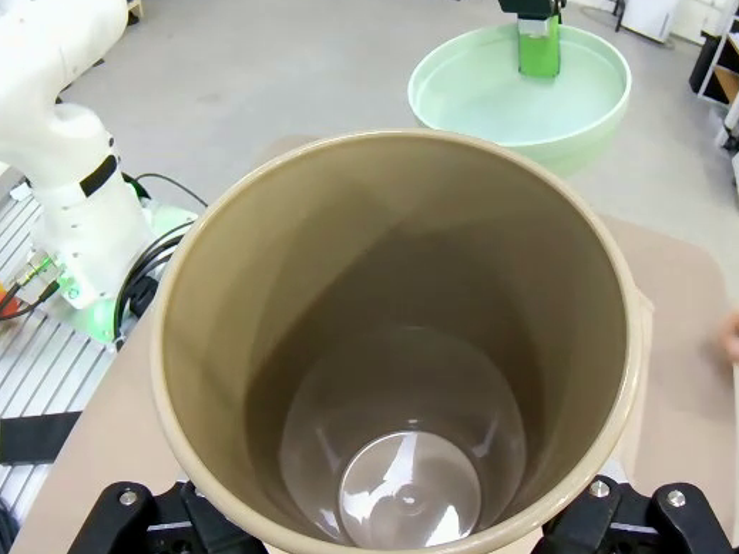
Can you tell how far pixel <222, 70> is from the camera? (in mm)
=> 2315mm
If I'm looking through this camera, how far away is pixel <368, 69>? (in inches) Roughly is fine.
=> 92in
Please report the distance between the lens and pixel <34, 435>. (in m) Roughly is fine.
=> 0.51m
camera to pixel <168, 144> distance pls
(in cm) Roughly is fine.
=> 197cm
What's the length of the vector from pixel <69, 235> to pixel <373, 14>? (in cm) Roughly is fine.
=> 267cm
